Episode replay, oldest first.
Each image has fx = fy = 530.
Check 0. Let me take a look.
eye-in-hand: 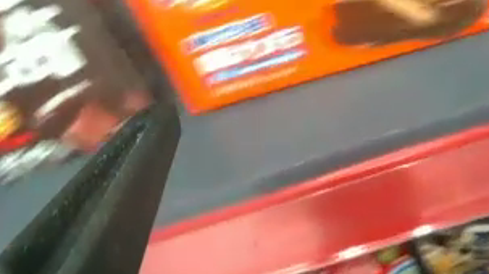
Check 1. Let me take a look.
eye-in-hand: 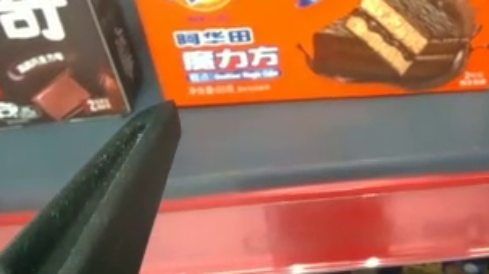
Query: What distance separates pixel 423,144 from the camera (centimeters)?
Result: 24 cm.
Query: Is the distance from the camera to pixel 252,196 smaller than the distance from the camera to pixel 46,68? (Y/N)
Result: Y.
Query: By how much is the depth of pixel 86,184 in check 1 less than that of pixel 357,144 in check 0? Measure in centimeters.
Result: 13 cm.
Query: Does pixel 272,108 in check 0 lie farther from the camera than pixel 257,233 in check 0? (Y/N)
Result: Y.
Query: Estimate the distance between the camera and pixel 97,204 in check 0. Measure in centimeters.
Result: 10 cm.
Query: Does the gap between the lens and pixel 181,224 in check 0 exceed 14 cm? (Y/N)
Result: Y.
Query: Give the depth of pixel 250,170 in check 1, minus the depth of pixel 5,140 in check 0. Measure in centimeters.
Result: -5 cm.
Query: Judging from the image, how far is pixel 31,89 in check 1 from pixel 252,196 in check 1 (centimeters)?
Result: 13 cm.
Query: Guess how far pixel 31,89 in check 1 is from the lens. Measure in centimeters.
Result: 30 cm.
